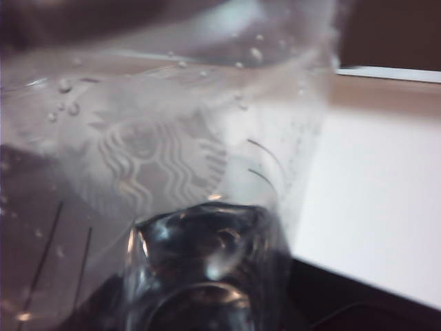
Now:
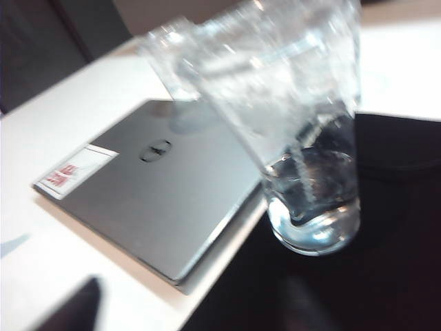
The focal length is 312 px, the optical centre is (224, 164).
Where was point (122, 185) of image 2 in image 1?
out of view
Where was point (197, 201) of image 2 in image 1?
out of view
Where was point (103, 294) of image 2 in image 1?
out of view
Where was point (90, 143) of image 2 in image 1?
out of view
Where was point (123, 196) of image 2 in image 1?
out of view
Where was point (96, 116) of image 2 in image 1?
out of view
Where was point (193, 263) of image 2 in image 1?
out of view
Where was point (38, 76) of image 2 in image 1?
out of view
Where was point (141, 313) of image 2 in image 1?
out of view
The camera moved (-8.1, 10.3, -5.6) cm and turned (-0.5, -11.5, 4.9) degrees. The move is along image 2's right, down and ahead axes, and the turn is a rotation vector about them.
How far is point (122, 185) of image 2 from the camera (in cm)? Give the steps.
Same point in image 1: out of view, so can't triangulate
Depth ≈ 35.5 cm
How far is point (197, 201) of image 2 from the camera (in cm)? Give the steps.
Same point in image 1: out of view, so can't triangulate
Depth ≈ 28.6 cm
